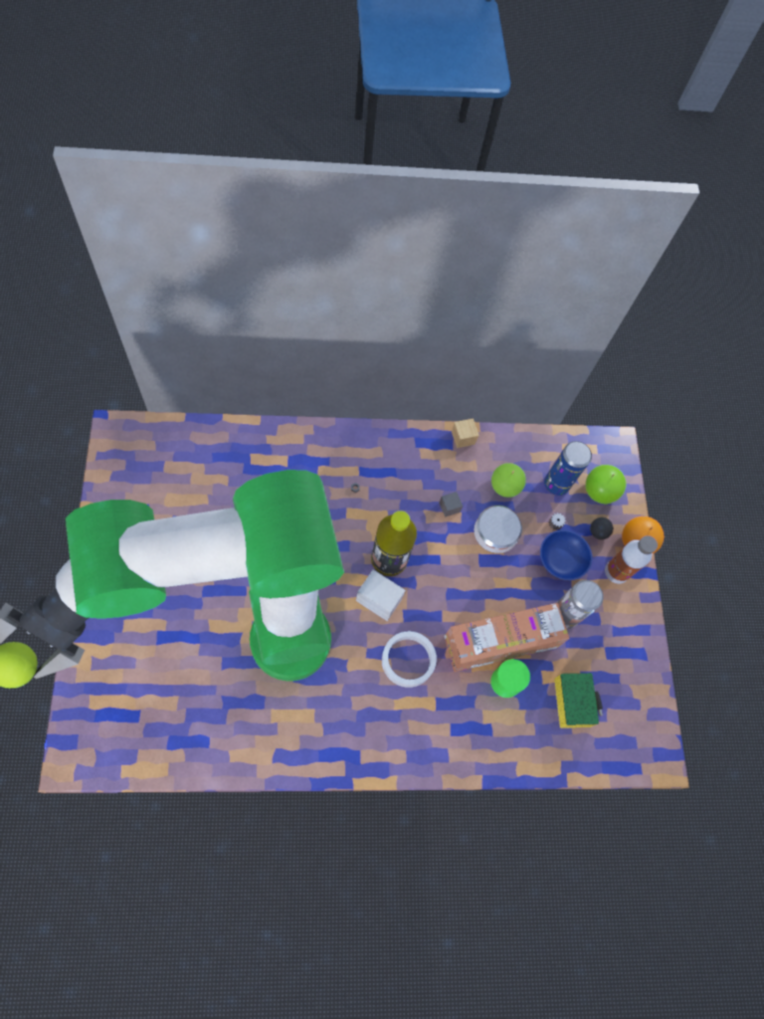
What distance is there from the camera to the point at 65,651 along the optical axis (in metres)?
1.072

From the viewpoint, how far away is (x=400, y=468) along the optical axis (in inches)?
60.54

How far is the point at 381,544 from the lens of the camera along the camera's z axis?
52.41 inches

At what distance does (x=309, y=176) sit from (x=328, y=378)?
63.6 centimetres

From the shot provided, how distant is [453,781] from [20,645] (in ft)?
2.322

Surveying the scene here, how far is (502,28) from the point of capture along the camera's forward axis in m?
3.139

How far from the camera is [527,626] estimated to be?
1363 mm

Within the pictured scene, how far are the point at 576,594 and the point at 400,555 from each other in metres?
0.300

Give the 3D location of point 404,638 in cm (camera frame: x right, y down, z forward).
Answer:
(3.9, 22.6, 140.0)

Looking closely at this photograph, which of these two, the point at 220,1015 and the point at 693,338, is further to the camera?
the point at 693,338

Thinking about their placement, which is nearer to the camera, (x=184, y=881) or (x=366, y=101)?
(x=184, y=881)

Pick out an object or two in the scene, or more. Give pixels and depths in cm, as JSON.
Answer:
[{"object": "sponge", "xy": [576, 700], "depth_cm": 135.3}, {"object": "can", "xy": [568, 468], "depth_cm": 143.7}]

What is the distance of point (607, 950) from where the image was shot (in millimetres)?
1915

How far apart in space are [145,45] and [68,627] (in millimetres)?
2712

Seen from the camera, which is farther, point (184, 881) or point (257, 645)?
point (184, 881)

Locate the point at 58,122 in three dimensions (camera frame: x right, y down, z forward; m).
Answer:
(-1.121, -1.338, 2.758)

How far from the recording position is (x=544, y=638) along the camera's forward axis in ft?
4.452

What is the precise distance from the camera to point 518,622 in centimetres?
136.4
